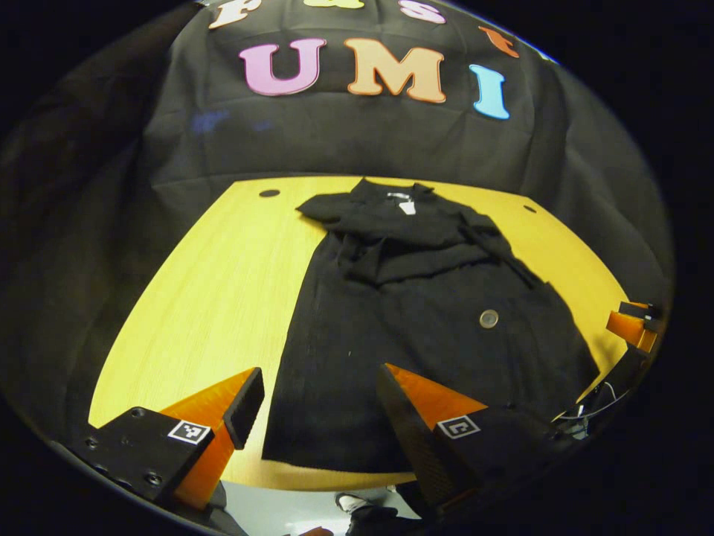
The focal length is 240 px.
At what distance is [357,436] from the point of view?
142 mm

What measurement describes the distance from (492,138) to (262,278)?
3.158 ft

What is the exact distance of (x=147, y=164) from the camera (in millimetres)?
529

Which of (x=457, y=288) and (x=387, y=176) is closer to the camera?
(x=457, y=288)

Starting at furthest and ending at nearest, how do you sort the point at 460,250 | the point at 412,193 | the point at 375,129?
the point at 375,129, the point at 412,193, the point at 460,250

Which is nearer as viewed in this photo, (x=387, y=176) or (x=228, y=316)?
(x=228, y=316)

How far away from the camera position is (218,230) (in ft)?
1.227

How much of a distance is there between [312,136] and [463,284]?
0.696 m

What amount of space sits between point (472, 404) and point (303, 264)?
27.4 cm

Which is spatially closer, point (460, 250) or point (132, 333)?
point (132, 333)

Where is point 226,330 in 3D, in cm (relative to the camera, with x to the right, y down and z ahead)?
(-13.7, 7.7, 21.5)

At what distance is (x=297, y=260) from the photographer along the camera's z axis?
318 mm

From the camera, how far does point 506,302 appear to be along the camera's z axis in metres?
0.268

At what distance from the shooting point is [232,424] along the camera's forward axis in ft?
0.230

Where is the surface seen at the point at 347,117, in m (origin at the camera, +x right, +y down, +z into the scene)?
(-0.005, -0.556, 0.628)

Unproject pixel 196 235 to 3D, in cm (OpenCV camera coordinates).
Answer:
(-29.0, -7.0, 35.5)

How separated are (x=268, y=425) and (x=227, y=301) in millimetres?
171

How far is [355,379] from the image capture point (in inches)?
7.36

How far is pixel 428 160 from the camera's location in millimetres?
738

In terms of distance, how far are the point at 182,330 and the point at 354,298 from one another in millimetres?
203

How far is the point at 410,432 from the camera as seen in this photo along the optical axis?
0.078 metres

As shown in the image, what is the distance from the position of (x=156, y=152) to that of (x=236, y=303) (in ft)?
2.781

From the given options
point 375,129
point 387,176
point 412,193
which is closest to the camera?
point 412,193
